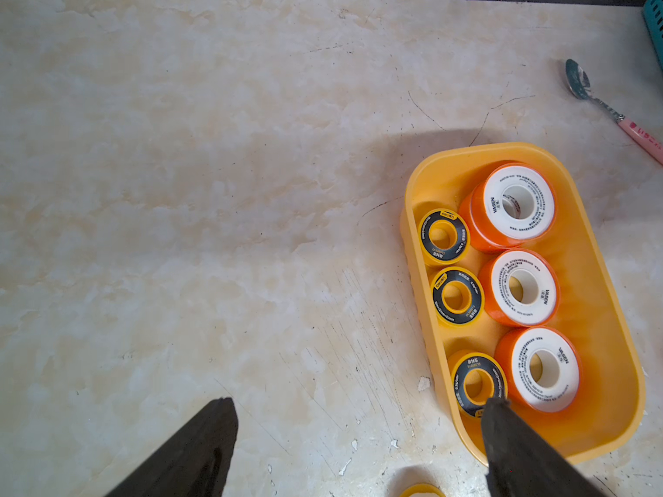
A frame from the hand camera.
end effector tip to the orange sealing tape roll at 519,281 distance - 259 mm
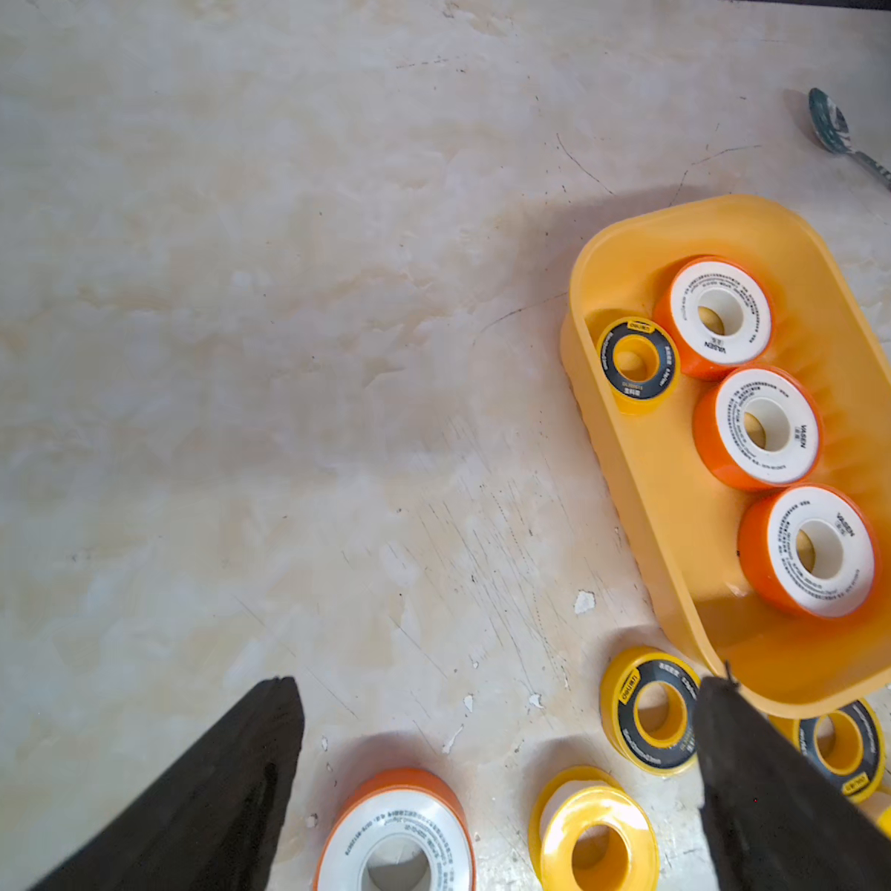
end effector tip to the orange sealing tape roll at 754,419 distance - 287 mm
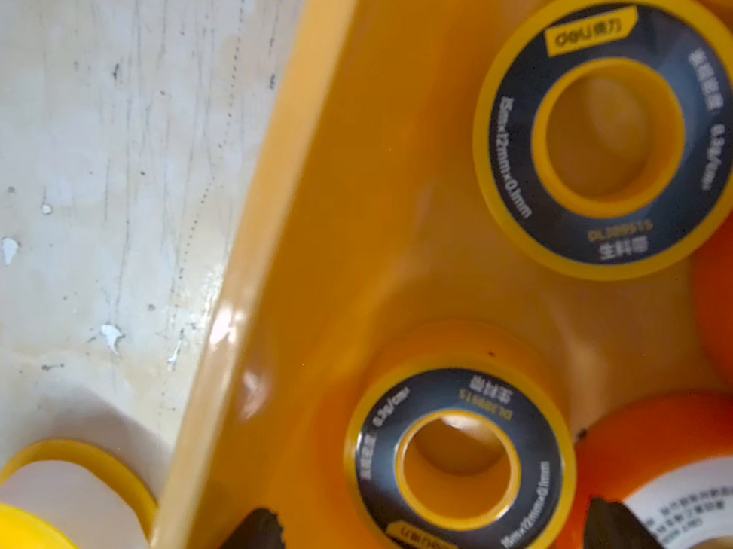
end effector tip to the black-and-yellow roll at 460,445 distance - 41 mm
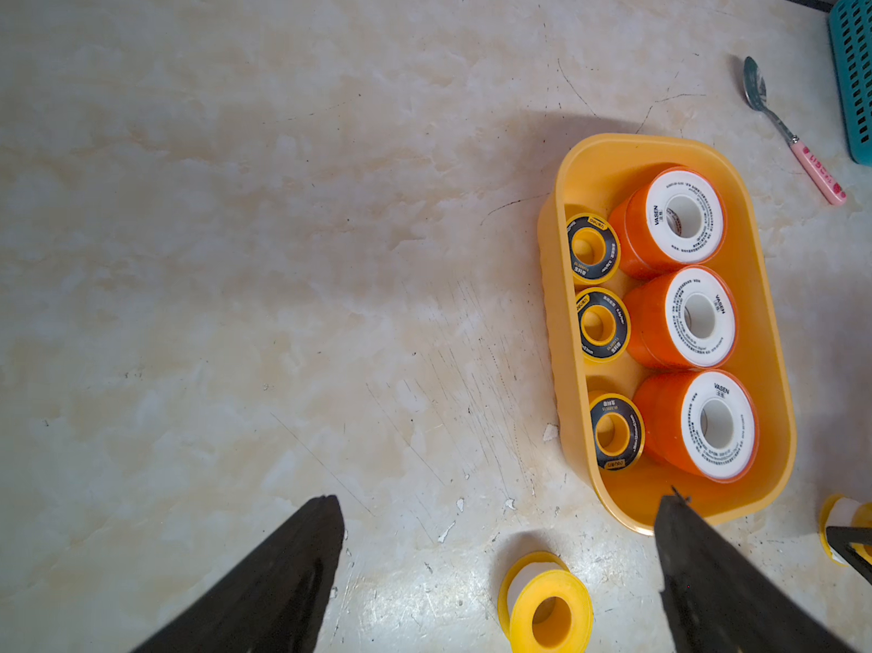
end effector tip to the orange sealing tape roll at 694,406 distance - 207 mm
